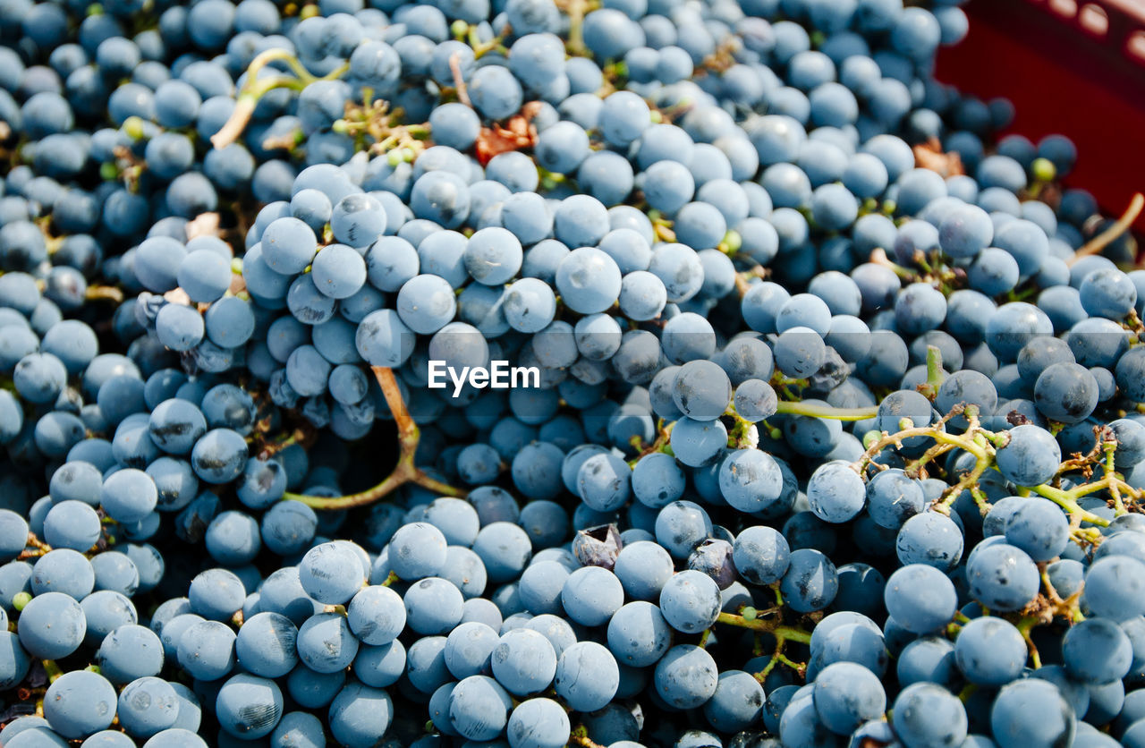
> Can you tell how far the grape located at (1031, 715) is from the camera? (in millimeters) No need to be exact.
183 mm.
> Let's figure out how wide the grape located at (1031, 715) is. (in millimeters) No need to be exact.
13 mm.
